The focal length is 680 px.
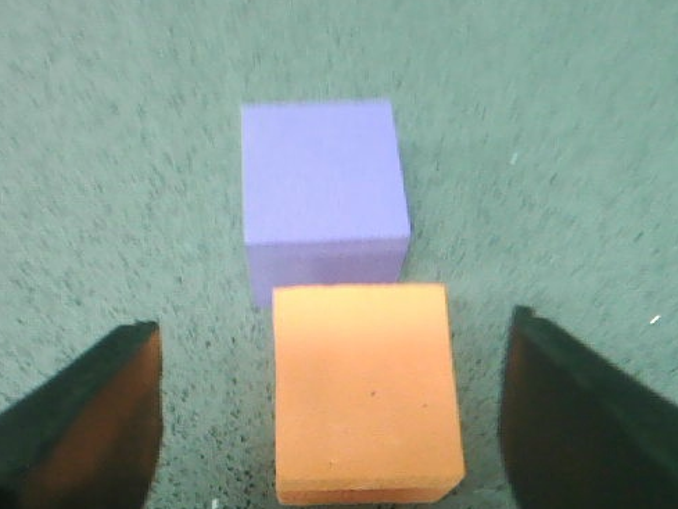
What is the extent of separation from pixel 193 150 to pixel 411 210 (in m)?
0.108

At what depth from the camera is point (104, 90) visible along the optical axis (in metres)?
0.339

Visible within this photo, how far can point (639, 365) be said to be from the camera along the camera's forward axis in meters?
0.288

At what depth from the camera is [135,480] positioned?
0.342 ft

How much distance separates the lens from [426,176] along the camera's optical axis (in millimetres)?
323

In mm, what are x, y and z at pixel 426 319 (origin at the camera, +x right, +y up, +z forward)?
(29, -21, 229)

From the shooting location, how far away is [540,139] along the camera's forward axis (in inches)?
13.24

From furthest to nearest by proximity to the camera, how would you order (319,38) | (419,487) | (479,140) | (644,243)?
(319,38) → (479,140) → (644,243) → (419,487)

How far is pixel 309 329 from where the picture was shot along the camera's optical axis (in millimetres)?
225

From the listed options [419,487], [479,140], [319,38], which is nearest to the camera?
[419,487]

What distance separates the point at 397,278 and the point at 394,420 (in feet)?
0.238

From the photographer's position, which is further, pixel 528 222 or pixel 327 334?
pixel 528 222

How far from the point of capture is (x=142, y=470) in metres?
0.107

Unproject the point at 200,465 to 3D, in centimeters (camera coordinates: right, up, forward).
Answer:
(-5.2, -7.8, 26.2)

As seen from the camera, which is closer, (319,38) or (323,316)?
(323,316)

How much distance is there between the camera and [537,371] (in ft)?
0.335

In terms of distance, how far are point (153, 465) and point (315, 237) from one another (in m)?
0.135

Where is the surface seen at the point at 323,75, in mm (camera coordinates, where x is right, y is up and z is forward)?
(-8, 93, 349)

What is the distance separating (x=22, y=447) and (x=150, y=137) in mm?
270

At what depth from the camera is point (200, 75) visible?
1.134 feet

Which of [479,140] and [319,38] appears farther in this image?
[319,38]

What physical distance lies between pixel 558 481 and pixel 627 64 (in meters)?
0.319
